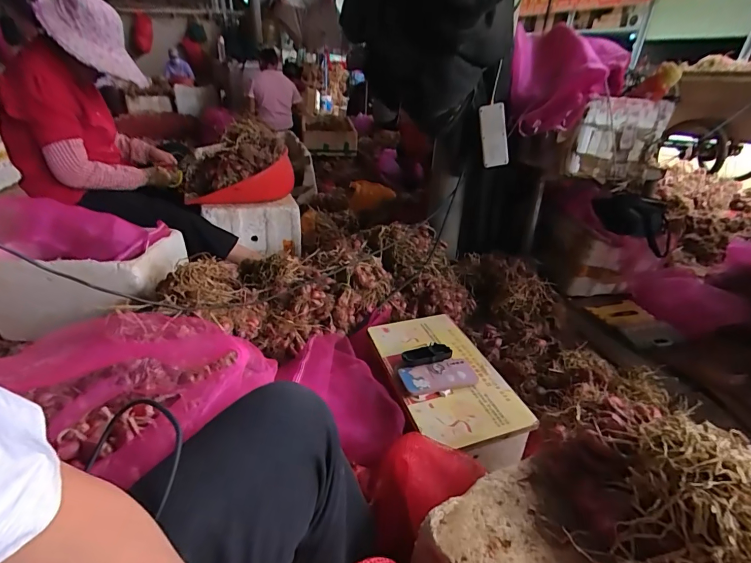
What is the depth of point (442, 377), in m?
0.843
